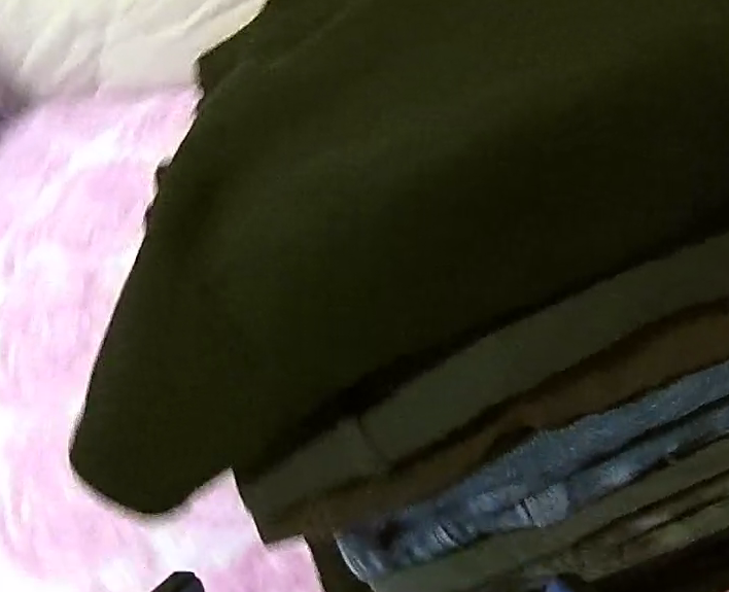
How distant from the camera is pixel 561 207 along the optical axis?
0.655 ft

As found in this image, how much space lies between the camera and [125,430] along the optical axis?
211 mm

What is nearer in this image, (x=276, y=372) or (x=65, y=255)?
(x=276, y=372)

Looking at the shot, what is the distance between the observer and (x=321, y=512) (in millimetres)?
225

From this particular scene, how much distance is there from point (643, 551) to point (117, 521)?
294 mm

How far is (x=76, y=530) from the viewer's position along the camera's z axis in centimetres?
42.3

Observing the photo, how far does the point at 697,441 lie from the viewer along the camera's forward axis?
9.88 inches

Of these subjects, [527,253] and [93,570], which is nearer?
[527,253]

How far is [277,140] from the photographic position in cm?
24.3

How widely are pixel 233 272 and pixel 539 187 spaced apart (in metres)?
0.085

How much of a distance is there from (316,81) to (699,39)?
0.129m

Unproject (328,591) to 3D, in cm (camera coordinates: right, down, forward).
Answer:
(-1.6, 13.0, 32.1)

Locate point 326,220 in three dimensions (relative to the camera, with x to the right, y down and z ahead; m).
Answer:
(-0.010, -0.020, 0.200)

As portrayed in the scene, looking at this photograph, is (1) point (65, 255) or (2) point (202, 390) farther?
(1) point (65, 255)

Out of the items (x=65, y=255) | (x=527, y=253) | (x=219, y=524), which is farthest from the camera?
(x=65, y=255)

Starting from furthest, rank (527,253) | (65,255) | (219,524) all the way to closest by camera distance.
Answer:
1. (65,255)
2. (219,524)
3. (527,253)

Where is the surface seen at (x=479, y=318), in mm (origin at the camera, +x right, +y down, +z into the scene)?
(31, 6, 205)

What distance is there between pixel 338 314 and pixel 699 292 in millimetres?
106

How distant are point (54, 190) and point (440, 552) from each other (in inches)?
20.96

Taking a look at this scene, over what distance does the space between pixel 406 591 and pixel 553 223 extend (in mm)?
147

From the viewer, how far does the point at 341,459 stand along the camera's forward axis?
217 millimetres

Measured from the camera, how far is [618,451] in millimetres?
246

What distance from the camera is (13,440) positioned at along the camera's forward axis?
1.588ft
